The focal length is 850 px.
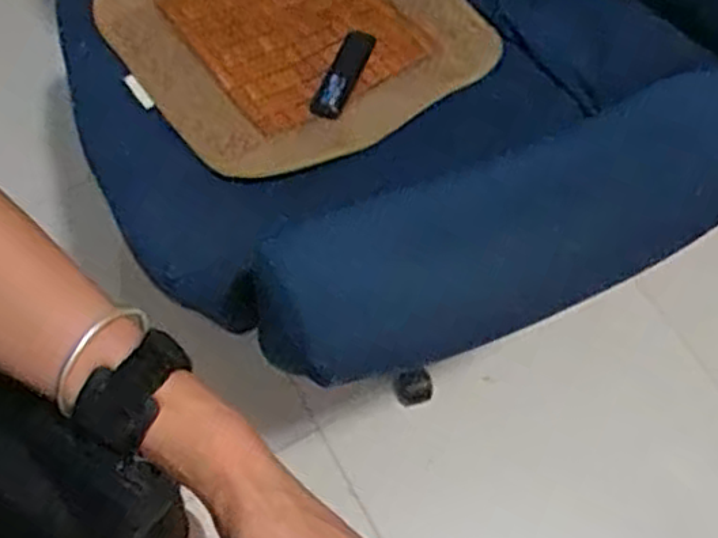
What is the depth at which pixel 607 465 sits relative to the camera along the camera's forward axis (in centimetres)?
127.9

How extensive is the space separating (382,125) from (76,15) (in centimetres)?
42.8

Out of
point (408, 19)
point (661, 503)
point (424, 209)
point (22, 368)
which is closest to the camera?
point (22, 368)

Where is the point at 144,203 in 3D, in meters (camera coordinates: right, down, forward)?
(-0.240, -0.074, 0.956)

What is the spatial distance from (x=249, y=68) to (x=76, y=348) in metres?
0.663

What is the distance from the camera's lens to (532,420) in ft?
4.320

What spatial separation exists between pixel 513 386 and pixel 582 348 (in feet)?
0.414

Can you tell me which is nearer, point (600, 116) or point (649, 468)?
point (600, 116)

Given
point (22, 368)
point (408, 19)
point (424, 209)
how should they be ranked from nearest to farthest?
1. point (22, 368)
2. point (424, 209)
3. point (408, 19)

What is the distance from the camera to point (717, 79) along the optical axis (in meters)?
0.827

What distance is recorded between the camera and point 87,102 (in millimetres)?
994

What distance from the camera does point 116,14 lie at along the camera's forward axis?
3.281ft

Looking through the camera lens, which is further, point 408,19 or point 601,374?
point 601,374

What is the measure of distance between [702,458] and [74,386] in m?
1.112

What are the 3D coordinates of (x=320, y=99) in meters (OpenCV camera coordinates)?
(-0.043, -0.188, 0.945)

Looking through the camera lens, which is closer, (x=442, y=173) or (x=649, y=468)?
(x=442, y=173)

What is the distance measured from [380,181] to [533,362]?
0.581 metres

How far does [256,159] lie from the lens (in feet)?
2.961

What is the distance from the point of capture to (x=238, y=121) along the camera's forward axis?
938 millimetres

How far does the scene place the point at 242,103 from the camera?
3.142 ft

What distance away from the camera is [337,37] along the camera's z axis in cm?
102.3

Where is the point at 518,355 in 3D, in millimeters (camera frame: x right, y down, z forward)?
(254, 137, 1346)

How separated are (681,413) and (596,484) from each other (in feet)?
0.572
